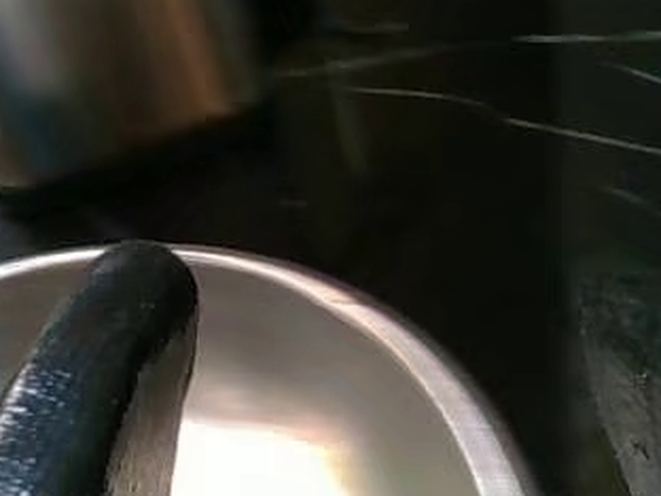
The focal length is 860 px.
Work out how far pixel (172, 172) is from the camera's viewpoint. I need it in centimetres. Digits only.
28.5
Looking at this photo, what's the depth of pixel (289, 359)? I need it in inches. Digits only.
7.1
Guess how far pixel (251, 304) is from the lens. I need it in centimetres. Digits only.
18.4
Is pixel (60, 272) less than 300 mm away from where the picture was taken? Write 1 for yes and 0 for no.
1
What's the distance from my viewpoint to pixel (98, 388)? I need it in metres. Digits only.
0.066
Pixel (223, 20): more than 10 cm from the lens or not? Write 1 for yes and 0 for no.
1
